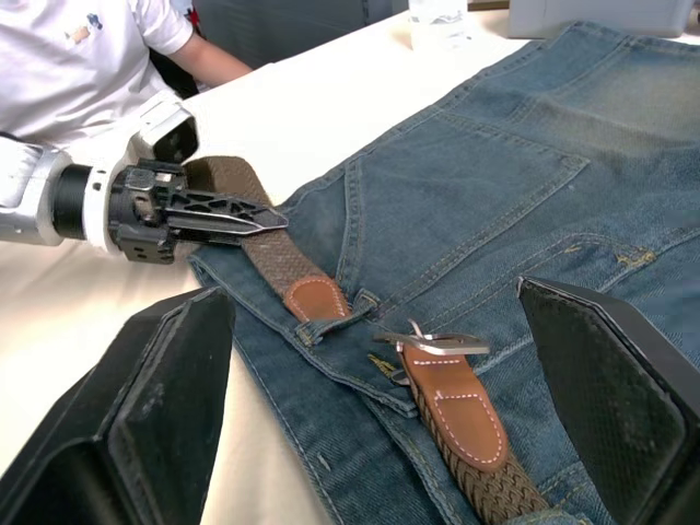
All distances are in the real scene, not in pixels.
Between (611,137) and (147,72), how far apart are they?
2.848 feet

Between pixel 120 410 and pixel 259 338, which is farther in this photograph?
pixel 259 338

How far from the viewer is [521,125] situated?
0.36 meters

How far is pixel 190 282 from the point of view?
308 millimetres

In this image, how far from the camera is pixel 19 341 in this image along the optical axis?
0.30 m

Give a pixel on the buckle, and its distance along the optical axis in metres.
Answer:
(434, 341), 0.196 metres

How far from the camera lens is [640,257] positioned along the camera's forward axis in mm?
229

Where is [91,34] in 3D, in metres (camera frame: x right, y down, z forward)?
(-0.457, -0.400, 0.759)

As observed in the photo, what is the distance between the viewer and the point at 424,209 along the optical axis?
12.19 inches

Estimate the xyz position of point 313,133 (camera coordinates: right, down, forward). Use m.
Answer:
(-0.035, -0.127, 0.437)

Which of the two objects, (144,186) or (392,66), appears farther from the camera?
(392,66)

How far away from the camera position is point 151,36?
2.725 feet

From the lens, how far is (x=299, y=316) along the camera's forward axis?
23.9 centimetres

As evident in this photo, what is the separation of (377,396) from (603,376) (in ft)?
0.43

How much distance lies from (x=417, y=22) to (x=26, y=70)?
0.67m

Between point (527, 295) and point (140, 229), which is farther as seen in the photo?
point (140, 229)

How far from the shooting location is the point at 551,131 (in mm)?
344

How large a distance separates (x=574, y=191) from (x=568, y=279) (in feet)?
0.29
